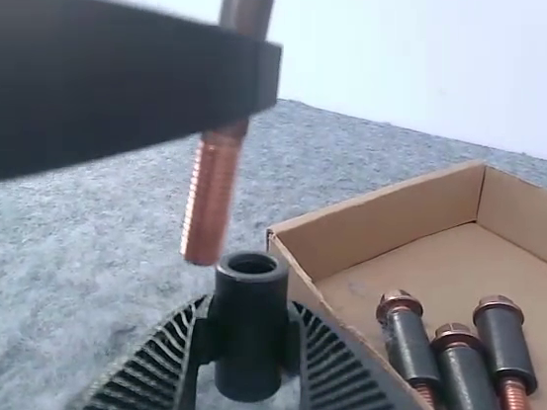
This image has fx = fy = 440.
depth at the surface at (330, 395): 8.8 cm
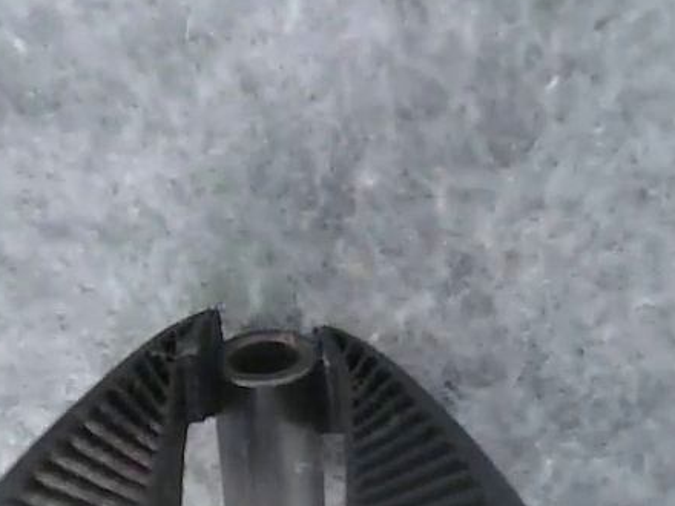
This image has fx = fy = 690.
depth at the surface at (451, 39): 11.9 cm
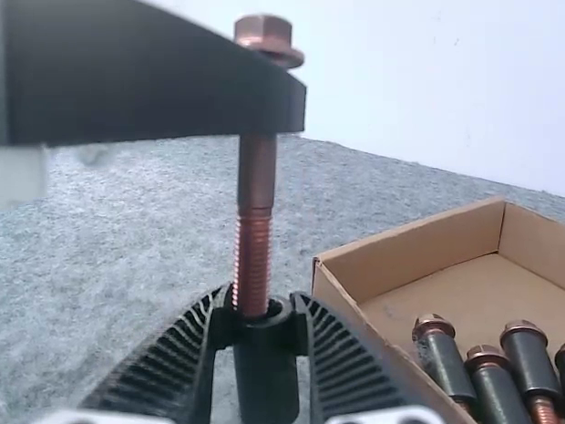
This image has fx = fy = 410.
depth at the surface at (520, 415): 15.5 cm
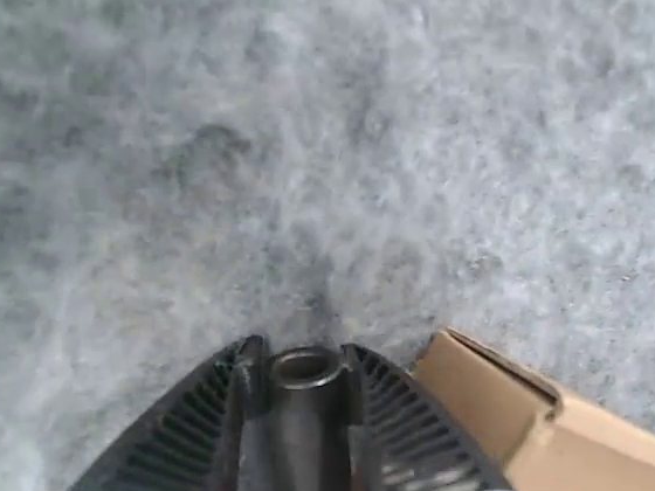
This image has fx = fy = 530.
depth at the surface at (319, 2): 11.8 cm
